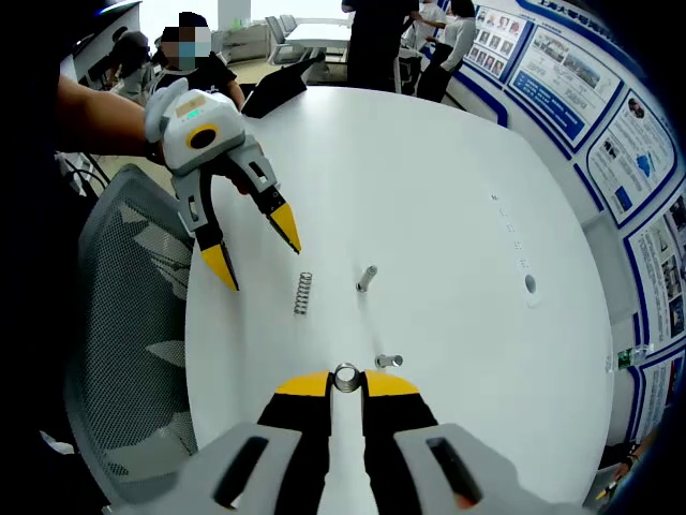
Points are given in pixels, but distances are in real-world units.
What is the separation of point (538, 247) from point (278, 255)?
21.69 inches

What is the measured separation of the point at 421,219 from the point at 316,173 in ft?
0.640

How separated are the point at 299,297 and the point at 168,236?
224 mm

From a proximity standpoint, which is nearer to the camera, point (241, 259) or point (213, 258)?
point (213, 258)

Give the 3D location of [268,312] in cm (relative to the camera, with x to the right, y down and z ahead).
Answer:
(-9.6, 5.8, 26.3)

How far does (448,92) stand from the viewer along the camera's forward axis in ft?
7.685

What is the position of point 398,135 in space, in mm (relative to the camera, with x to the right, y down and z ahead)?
(119, -302, 457)

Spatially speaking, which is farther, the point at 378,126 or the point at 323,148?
the point at 378,126

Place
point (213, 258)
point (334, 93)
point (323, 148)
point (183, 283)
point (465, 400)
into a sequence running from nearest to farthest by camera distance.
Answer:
point (213, 258) → point (465, 400) → point (183, 283) → point (323, 148) → point (334, 93)

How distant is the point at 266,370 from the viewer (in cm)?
23.4

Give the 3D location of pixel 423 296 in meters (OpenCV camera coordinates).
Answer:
(0.107, 0.043, 0.300)

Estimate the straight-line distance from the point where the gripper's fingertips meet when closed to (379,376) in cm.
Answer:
2.8

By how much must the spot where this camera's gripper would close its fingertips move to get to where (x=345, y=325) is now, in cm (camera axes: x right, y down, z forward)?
(-0.6, 1.1, 14.5)

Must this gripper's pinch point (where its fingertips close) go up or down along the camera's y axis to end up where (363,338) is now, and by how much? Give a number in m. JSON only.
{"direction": "down", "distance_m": 0.027}

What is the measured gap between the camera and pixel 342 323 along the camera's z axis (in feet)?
0.888

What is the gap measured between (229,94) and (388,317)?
1.035m

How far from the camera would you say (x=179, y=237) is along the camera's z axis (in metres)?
0.281

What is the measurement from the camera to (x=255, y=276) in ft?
0.916

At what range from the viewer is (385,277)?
304 millimetres

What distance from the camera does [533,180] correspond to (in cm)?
52.1

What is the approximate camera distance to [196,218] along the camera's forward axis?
17.4 cm

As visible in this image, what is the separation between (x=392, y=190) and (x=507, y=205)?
30.3 centimetres

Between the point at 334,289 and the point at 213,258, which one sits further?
the point at 334,289

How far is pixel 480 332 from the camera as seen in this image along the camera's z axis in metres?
0.289

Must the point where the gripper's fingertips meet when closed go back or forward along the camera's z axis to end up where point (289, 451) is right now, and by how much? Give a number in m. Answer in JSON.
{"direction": "back", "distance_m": 0.081}

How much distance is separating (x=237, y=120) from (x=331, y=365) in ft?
0.881

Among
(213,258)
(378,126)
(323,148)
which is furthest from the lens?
(378,126)
